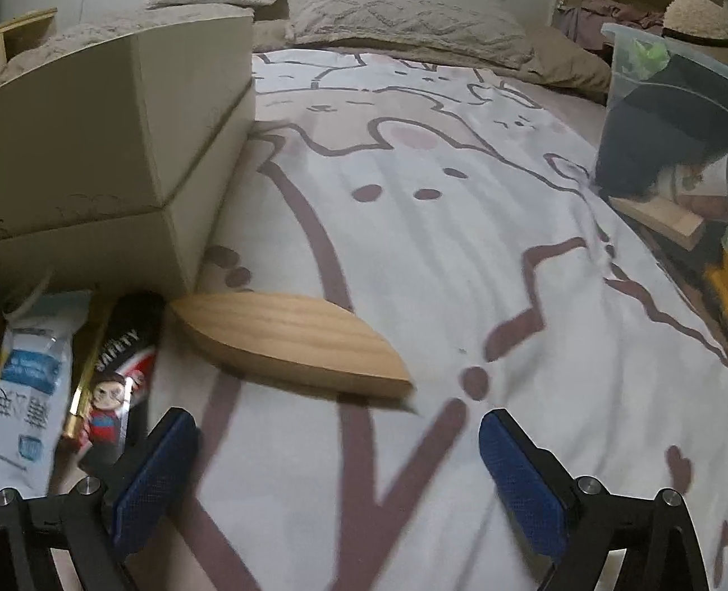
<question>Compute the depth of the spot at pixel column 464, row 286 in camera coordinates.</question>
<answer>6.4 in</answer>
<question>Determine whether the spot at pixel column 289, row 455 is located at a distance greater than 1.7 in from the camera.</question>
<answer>yes</answer>
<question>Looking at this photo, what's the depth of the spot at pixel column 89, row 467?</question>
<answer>3.0 in</answer>
